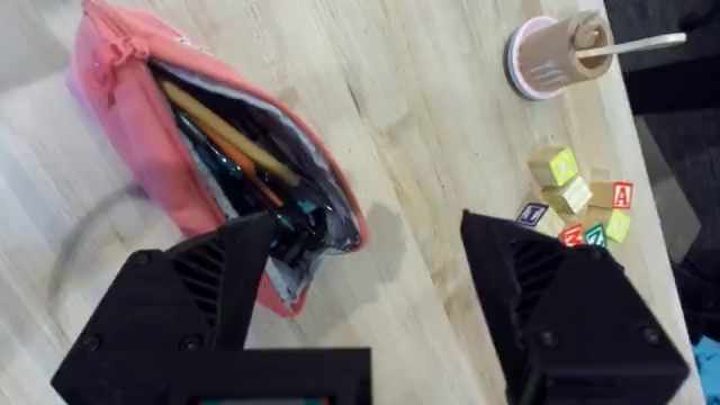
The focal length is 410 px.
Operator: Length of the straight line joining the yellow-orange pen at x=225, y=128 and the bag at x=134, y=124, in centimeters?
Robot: Roughly 6.0 cm.
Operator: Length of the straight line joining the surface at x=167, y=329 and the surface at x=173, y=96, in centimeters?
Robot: Roughly 19.8 cm.
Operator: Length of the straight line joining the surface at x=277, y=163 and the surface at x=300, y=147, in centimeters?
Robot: Roughly 4.3 cm.
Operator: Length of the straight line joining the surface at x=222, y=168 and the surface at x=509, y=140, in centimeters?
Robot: Roughly 28.4 cm.
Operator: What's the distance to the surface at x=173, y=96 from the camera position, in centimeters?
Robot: Roughly 26.7 cm.
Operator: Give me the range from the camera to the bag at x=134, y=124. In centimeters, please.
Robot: Roughly 22.9 cm.
